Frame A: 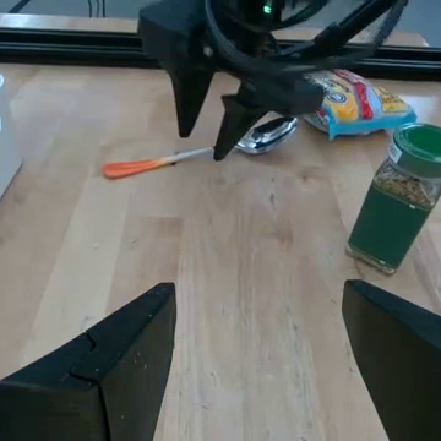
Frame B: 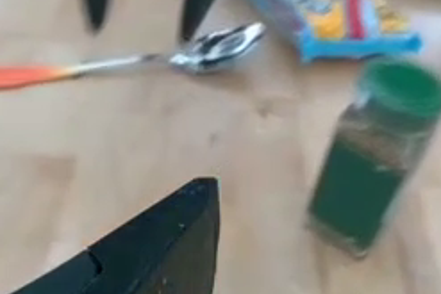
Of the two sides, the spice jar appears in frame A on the right.
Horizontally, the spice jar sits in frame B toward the right.
